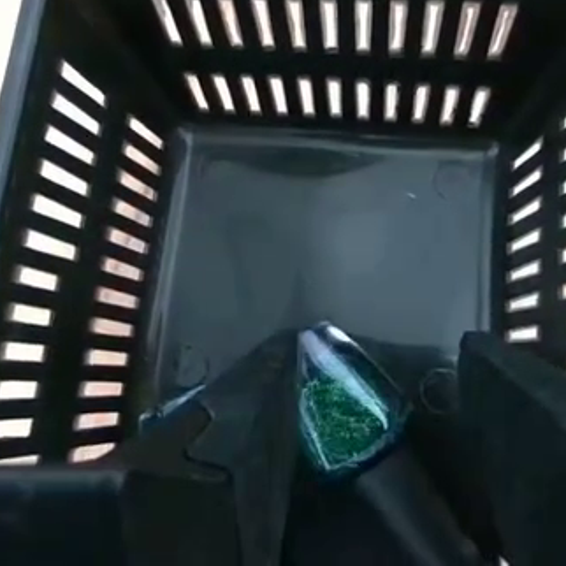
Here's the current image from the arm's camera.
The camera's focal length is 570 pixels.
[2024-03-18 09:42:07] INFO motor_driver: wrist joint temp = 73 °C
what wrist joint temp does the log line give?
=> the log gives a wrist joint temp of 73 °C.
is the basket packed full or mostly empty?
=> it's mostly empty, with a lot of bare floor showing.
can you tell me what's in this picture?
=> it's a view down into a black plastic basket with slotted sides, with dark gripper parts at the bottom around a shiny clear object that has green glitter in it.
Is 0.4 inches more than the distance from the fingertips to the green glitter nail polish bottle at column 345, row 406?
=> no
